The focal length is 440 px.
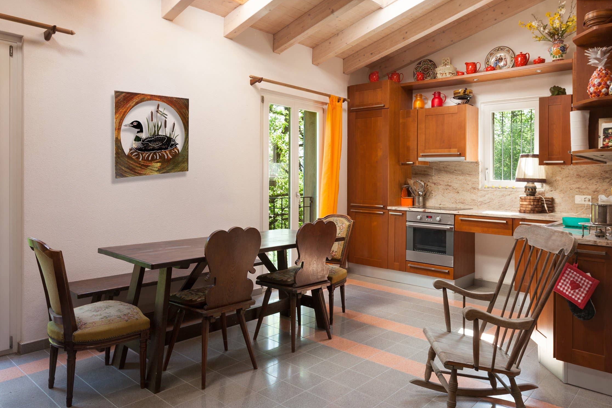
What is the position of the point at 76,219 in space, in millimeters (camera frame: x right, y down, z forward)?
(-1725, 108, 3523)

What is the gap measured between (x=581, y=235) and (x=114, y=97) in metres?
3.60

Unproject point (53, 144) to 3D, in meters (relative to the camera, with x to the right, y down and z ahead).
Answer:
(-1.84, -0.44, 3.39)

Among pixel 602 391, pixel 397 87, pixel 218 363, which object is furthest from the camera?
pixel 397 87

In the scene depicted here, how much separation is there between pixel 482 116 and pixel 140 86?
3789mm

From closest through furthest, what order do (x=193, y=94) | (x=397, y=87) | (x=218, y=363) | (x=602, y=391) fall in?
(x=602, y=391) → (x=218, y=363) → (x=193, y=94) → (x=397, y=87)

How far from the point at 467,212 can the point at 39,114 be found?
13.2ft

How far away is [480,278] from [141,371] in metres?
3.95

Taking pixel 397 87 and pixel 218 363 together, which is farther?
pixel 397 87

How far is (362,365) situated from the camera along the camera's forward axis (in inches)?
119

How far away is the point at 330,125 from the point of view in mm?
5415

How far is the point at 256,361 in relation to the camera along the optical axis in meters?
3.14

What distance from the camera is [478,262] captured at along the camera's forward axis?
523 cm

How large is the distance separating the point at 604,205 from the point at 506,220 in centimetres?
169

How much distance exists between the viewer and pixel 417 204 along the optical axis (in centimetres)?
558

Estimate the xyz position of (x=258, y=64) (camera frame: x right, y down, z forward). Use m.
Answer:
(-0.50, -1.50, 4.71)

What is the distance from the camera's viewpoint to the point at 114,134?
3.67 metres

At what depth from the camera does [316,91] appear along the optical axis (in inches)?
210

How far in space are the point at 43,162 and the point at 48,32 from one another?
928mm

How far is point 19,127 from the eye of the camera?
128 inches

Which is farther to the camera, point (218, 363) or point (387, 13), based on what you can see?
point (387, 13)

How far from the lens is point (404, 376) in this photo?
2.83 m

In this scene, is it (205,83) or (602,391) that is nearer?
(602,391)
